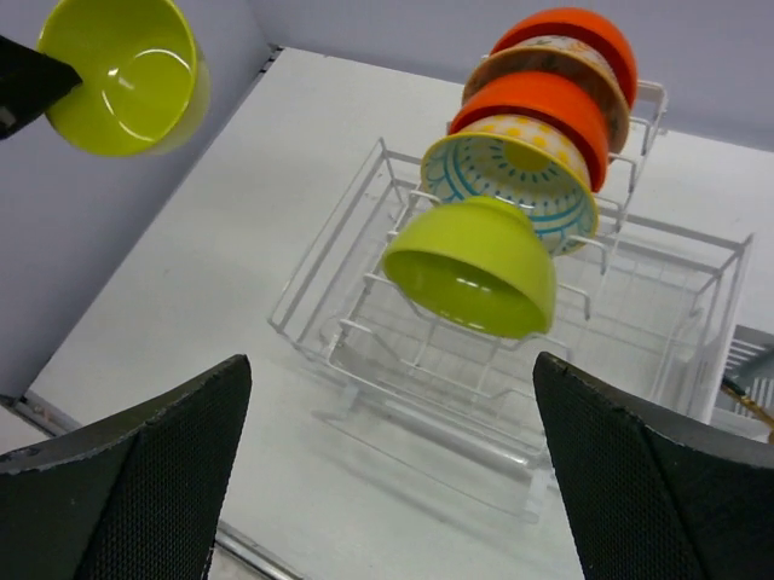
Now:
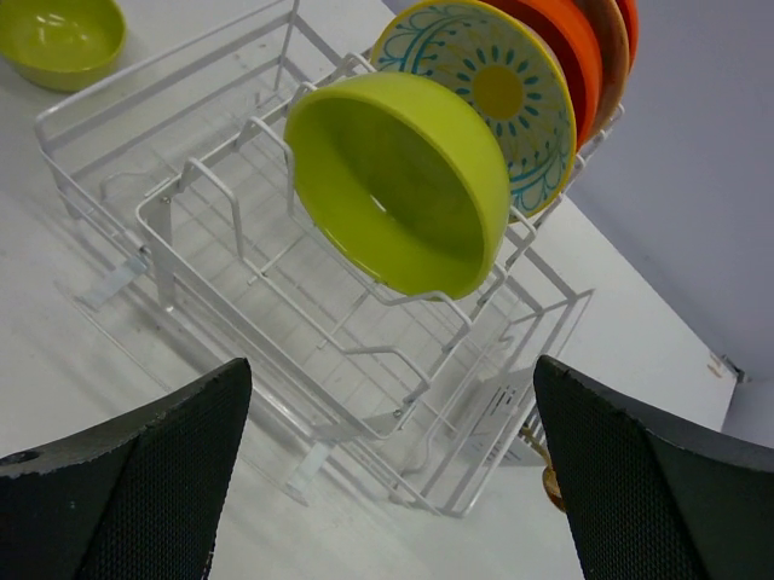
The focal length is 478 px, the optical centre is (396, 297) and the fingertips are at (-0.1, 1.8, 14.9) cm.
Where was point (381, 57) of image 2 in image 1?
[429, 184]
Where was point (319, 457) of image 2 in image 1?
[542, 479]
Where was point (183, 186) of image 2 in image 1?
[347, 333]
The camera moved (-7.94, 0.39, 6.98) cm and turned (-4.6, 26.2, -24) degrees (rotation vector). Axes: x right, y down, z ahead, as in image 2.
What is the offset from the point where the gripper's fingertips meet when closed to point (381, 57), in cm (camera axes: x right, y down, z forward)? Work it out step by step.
In image 1: (429, 184)
Lens distortion: small
With the camera's turn undone = (429, 184) rotated by (4.6, -26.2, 24) degrees = (263, 113)
Parallax in x = 263 - 381 = -118 px
Pixels from centre = 263 - 396 = -133 px
Depth = (focal length * move right - pixels from centre * move ahead) / parallax = (478 * (-7.94) - (-133) * 6.98) / (-118) = (-3795.32 - (-928.34)) / (-118) = -2866.98 / (-118) = 24.3 cm
Right of the camera: about -0.8 cm
Down from the camera: about -12.4 cm
From the fingertips = (right, down, depth) - fingertips = (-0.8, -12.4, 24.3) - (-0.1, 1.8, 14.9) = (-0.7, -14.2, 9.4) cm
If I closed now, would that point be between the fingertips? no
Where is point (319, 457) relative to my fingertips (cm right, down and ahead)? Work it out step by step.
In image 1: (542, 479)
Lens distortion: small
With the camera's turn undone = (542, 479) rotated by (4.6, -26.2, 24) degrees = (247, 434)
Parallax in x = 247 - 319 = -72 px
Pixels from centre = 247 - 396 = -149 px
Depth = (focal length * move right - pixels from centre * move ahead) / parallax = (478 * (-7.94) - (-149) * 6.98) / (-72) = (-3795.32 - (-1040.02)) / (-72) = -2755.3 / (-72) = 38.3 cm
Right of the camera = (x - centre x) * depth / focal length = (319 - 396) * 38.3 / 478 = -6.2 cm
Down from the camera = (y - centre y) * depth / focal length = (457 - 297) * 38.3 / 478 = 12.8 cm
From the fingertips = (right, down, depth) - fingertips = (-6.2, 12.8, 38.3) - (-0.1, 1.8, 14.9) = (-6.1, 11.0, 23.4) cm
If I closed now, would that point be between the fingertips? no
